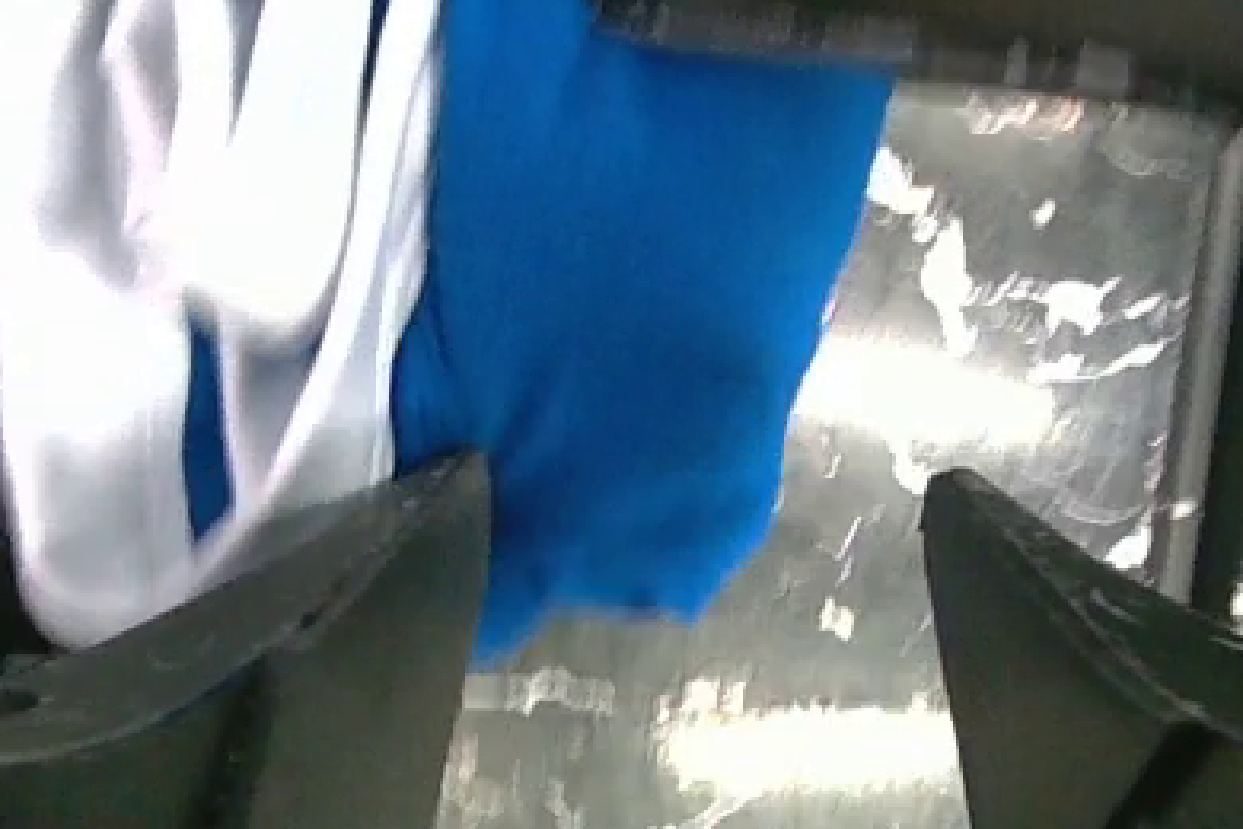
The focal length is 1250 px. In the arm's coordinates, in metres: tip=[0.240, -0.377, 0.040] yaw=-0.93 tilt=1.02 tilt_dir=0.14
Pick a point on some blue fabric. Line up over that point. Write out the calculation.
Blue fabric: pixel (648, 212)
Going straight down, the gripper lands at: (696, 497)
Offset right in the image ≈ -0.010 m
Offset up in the image ≈ 0.034 m
Image right, in the arm's axes = (cos(yaw), sin(yaw)) = (cos(-0.93), sin(-0.93)) = (0.598, -0.802)
Image up, in the arm's axes = (-sin(yaw), cos(yaw)) = (0.802, 0.598)
Move = offset right × image right + offset up × image up = -0.010 × (0.598, -0.802) + 0.034 × (0.802, 0.598) = (0.021, 0.028) m
Target = tip + move = (0.240, -0.377) + (0.021, 0.028) = (0.261, -0.349) m
Distance to move = √(0.021² + 0.028²) = 0.035 m
Already lined up (within 0.02 m)? 0.035 ≥ 0.02, so no
